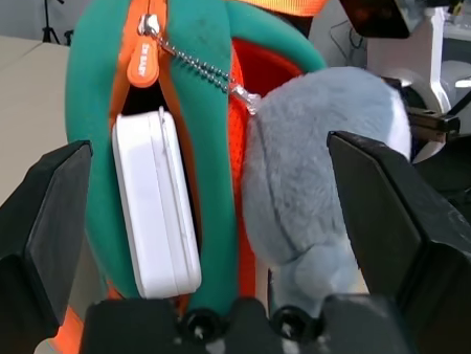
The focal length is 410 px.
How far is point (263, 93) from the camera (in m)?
0.217
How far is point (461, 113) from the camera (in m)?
0.282
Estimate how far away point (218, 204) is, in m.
0.191
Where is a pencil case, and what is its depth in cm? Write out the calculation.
Pixel: (157, 202)
Edge pixels: (122, 210), (187, 200)
Size in pixels = √((187 - 122)² + (210 - 200)²) = 66 px
Real size ≈ 3.0 cm
Distance from the camera = focal length · real size / size in pixels = 410 · 3.0 / 66 = 18.6 cm
